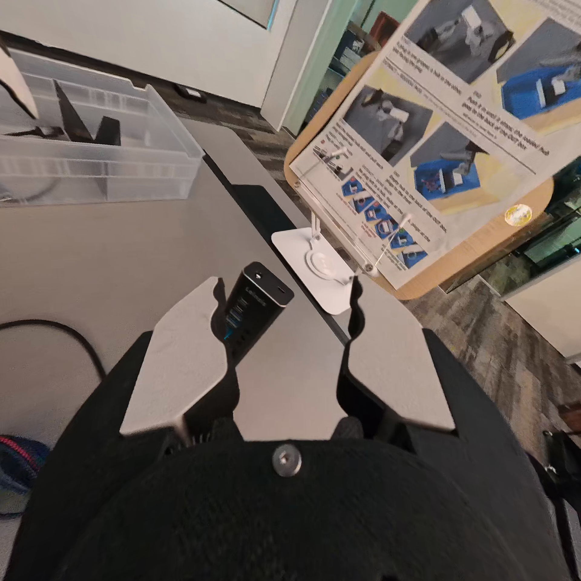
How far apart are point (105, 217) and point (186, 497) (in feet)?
1.47

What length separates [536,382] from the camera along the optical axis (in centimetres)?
224.4

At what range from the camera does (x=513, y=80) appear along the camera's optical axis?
283mm

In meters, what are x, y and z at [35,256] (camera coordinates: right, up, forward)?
(-0.310, 0.042, 0.297)

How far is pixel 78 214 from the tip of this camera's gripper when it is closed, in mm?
387

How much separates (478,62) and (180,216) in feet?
1.57

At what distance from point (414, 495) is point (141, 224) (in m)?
0.46

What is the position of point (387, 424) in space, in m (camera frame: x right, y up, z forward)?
(0.025, -0.035, 0.063)

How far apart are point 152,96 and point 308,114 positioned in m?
3.66

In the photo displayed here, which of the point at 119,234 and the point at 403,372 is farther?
the point at 119,234

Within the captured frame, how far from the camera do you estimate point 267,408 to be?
1.044 ft

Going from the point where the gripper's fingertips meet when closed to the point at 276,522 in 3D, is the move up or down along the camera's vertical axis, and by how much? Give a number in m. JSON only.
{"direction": "down", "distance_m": 0.047}

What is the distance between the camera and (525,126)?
28.0 centimetres

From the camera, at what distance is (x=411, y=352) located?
0.08m

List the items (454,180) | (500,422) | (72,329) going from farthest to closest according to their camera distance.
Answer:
(454,180) > (72,329) > (500,422)

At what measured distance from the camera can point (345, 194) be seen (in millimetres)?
392

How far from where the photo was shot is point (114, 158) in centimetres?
33.4

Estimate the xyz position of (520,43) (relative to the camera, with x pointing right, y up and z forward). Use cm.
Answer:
(26.2, 28.1, 27.7)

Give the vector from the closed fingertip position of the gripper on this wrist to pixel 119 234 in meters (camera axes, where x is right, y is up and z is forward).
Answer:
(-0.256, 0.076, 0.222)

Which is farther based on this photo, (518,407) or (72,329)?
(518,407)

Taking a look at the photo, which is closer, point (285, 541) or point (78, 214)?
point (285, 541)

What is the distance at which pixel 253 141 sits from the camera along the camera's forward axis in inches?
102.10

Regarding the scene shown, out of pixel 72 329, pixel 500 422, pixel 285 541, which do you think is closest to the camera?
pixel 285 541

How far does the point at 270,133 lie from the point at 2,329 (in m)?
3.35

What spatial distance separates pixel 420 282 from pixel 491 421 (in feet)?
1.06

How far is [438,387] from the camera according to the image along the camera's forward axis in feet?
0.23

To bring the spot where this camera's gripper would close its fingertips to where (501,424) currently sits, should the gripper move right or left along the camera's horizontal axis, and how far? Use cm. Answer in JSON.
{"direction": "right", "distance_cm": 5.3}
